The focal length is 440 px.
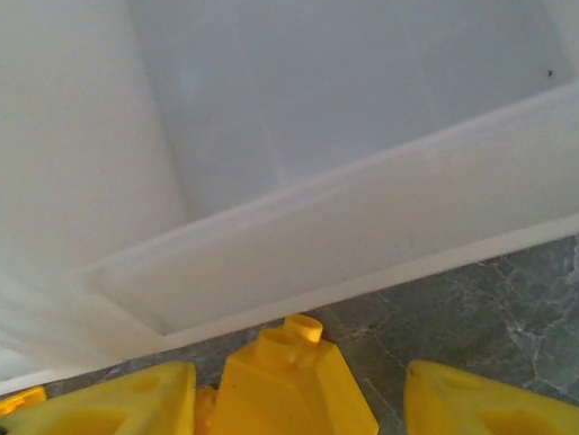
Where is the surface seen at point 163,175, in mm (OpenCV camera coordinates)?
(-34, -11, 119)

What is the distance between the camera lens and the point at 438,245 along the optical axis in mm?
71

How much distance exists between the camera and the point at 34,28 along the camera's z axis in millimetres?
93

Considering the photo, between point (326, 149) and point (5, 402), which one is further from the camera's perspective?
point (5, 402)

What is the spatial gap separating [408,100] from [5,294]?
9.3cm

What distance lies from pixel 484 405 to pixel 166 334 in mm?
60

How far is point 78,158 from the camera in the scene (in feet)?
0.302

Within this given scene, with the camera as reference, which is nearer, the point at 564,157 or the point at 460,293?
the point at 564,157

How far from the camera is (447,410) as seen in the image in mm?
69

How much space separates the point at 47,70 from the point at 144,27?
47mm

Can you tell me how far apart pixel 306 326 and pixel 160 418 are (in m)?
0.042

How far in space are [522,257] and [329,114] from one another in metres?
0.057

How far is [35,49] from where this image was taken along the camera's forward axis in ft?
0.299

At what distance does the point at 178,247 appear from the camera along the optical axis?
0.247ft

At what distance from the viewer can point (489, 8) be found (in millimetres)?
99

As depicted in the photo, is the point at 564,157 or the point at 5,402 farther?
the point at 5,402

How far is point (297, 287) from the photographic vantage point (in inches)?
3.13

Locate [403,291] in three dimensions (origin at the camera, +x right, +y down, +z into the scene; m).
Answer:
(0.028, 0.018, 0.107)

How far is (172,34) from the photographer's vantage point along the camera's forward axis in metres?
0.128

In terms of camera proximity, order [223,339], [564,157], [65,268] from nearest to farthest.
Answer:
[564,157], [65,268], [223,339]

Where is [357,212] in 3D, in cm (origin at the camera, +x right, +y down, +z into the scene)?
(1.1, -0.1, 6.8)

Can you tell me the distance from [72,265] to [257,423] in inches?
1.83

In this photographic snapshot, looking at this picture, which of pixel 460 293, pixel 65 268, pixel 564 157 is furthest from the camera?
pixel 460 293
